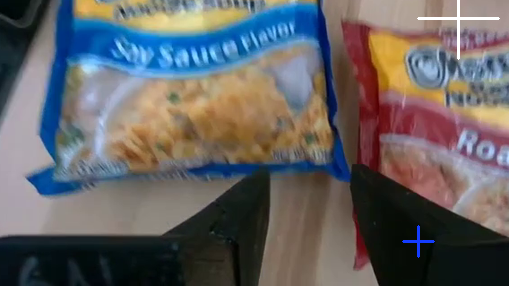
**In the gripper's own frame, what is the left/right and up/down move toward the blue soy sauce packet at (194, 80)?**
Left 46 millimetres / up 32 millimetres.

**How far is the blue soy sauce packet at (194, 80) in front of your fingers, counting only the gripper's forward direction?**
About 20 millimetres.

